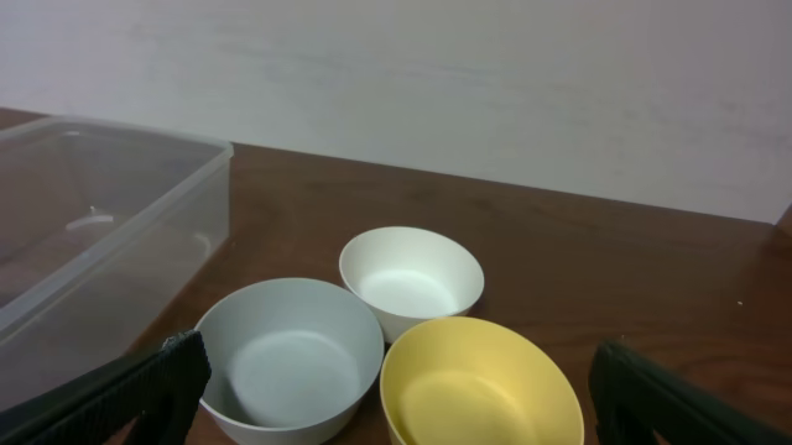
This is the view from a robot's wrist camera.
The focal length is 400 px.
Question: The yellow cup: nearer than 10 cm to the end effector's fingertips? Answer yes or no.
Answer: no

